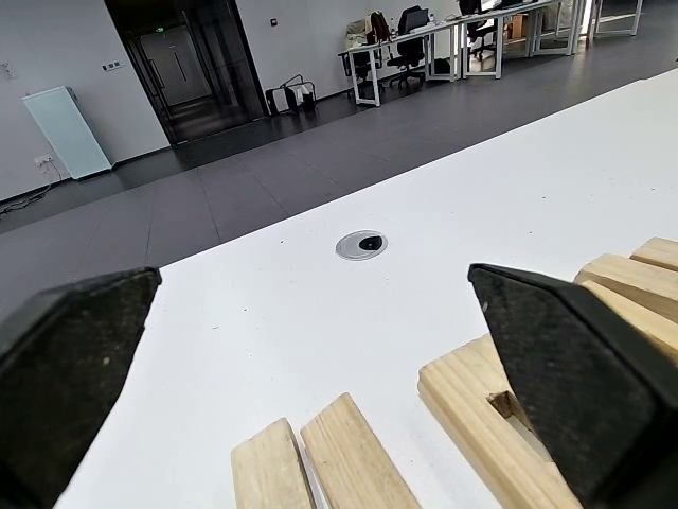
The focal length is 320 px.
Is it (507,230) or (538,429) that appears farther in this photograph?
(507,230)

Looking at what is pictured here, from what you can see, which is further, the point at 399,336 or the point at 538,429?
the point at 399,336

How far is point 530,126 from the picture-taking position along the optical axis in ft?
1.901

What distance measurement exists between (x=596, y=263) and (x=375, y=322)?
17.2cm

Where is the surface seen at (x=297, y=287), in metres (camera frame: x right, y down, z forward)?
(-0.045, 0.021, 0.351)

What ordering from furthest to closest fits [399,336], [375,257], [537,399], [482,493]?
1. [375,257]
2. [399,336]
3. [482,493]
4. [537,399]

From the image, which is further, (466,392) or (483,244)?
(483,244)

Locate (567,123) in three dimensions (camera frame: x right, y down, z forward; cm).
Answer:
(39.8, -25.2, 55.5)

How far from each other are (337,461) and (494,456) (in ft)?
0.258

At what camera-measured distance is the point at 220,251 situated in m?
0.460

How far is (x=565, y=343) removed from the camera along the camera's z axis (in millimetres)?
61

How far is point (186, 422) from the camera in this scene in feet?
0.791

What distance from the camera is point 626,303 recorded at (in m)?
0.197

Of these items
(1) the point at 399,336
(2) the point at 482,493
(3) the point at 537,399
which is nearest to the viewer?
(3) the point at 537,399

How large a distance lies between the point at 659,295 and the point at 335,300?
237mm

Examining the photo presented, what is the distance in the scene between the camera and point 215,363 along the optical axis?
28.6 centimetres

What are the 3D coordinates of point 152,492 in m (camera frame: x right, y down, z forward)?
(-0.117, 0.141, 0.202)

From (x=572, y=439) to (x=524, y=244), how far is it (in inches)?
12.20

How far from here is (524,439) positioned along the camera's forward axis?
6.68 inches

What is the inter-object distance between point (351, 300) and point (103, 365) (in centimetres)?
25.1

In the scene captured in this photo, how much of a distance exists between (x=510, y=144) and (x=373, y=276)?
384mm

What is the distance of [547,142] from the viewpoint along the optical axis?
1.685ft

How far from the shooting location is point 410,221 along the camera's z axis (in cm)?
41.4
